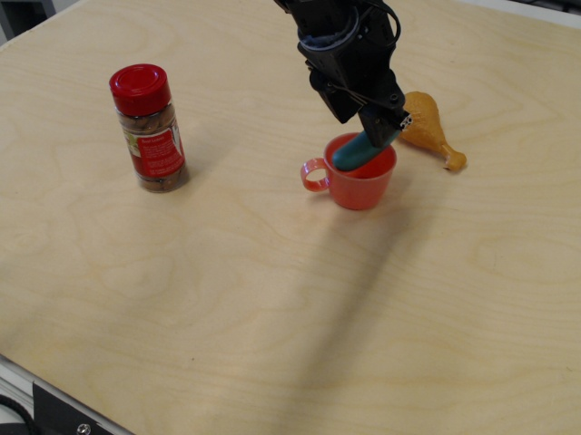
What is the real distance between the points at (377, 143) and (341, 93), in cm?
5.0
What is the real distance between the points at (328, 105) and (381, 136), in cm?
6.0
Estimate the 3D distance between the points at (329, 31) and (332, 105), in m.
0.100
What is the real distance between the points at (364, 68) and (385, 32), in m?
0.026
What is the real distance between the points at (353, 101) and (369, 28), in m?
0.099
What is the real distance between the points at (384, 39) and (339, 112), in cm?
8.6
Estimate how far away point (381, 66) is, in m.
0.369
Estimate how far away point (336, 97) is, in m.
0.424
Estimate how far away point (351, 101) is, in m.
0.439
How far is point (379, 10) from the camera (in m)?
0.342
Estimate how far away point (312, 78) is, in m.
0.407
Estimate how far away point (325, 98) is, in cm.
41.6
